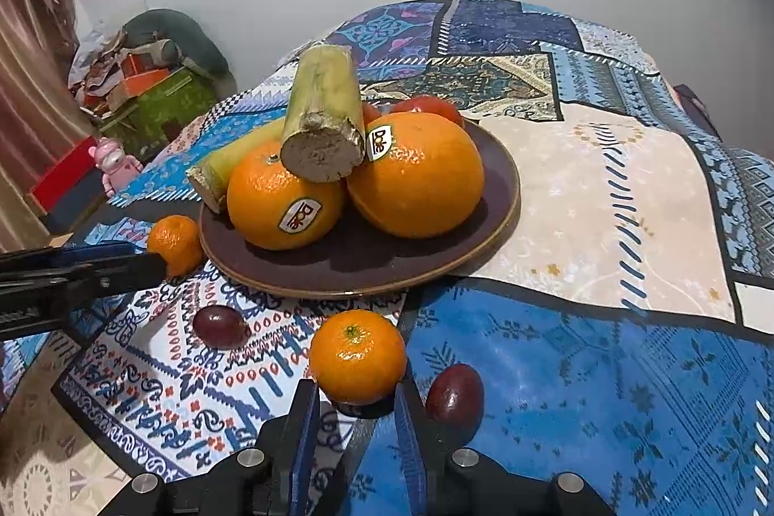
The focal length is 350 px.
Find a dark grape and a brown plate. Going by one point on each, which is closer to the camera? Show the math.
Dark grape: pixel (220, 326), depth ~ 14.9 cm
Brown plate: pixel (355, 260), depth ~ 17.0 cm
Compare the depths: 14.9 < 17.0
Closer: dark grape
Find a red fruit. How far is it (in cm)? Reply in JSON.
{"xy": [421, 104], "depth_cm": 18.3}
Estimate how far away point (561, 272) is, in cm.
14.0
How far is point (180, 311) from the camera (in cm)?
17.4
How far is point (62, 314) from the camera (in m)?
0.103
